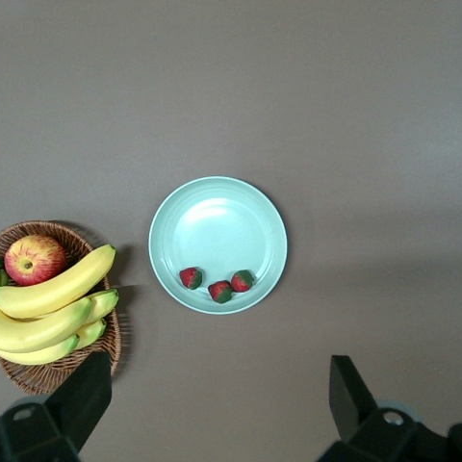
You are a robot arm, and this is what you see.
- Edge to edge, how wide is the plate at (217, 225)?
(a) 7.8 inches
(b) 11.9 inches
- a
